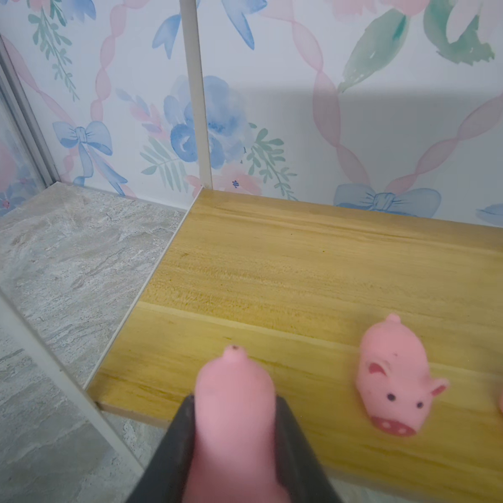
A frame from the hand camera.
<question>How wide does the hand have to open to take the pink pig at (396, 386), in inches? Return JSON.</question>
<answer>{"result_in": 1.4}</answer>
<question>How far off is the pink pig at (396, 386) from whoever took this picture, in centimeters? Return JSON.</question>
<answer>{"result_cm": 12.1}</answer>
